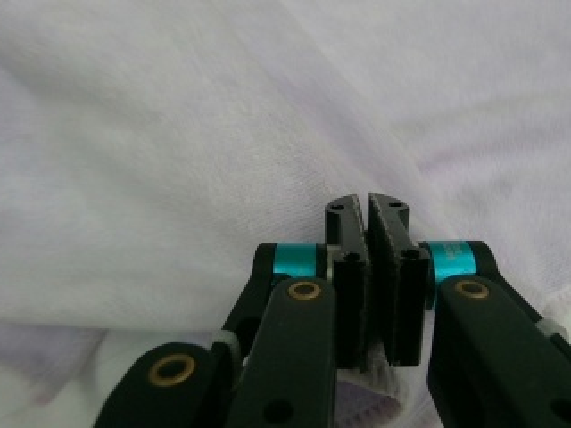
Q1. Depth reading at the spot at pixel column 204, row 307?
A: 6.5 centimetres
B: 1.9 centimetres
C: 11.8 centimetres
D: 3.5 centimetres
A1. C

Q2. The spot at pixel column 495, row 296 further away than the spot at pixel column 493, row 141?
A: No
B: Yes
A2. A

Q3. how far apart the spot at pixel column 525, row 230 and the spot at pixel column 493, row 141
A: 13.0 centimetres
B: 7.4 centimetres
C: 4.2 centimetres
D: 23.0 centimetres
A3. C

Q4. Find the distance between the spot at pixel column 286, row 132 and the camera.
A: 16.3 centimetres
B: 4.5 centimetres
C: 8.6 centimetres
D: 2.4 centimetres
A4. A

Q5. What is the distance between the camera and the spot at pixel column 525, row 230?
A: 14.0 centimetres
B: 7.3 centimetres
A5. A

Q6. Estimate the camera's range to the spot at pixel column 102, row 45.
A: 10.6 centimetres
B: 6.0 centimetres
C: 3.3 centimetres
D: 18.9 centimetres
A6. D

